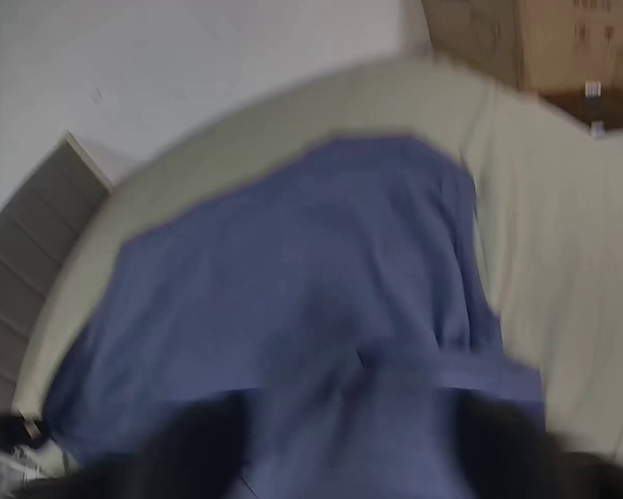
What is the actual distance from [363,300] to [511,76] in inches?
21.49

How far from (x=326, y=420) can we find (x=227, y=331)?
15.6cm

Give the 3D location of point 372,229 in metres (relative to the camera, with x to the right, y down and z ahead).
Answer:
(0.066, -0.022, 0.310)

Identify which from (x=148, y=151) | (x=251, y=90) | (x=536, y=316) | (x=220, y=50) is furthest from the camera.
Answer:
(x=148, y=151)

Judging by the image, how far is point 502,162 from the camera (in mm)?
304

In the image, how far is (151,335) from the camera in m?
0.36

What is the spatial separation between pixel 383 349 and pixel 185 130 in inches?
47.03

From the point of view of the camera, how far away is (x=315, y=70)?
3.049ft

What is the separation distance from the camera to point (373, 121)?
0.49m

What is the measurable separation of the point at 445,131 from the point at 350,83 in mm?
433

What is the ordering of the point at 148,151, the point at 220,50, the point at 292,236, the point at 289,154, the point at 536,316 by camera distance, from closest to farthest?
1. the point at 536,316
2. the point at 292,236
3. the point at 289,154
4. the point at 220,50
5. the point at 148,151

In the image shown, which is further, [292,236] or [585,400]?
[292,236]

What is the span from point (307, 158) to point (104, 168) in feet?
4.08

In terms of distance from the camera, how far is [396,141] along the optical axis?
416mm

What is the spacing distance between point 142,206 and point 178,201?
0.691 feet

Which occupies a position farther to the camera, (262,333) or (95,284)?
(95,284)

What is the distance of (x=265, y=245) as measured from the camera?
14.50 inches

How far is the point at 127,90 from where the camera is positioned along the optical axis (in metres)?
0.92

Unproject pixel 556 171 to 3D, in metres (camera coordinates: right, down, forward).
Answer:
(0.291, -0.102, 0.260)

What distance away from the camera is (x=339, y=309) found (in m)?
0.26

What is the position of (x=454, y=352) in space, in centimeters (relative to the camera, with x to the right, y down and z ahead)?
(10.2, 7.4, 18.2)

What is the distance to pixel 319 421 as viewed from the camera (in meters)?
0.19

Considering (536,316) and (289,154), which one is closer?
(536,316)
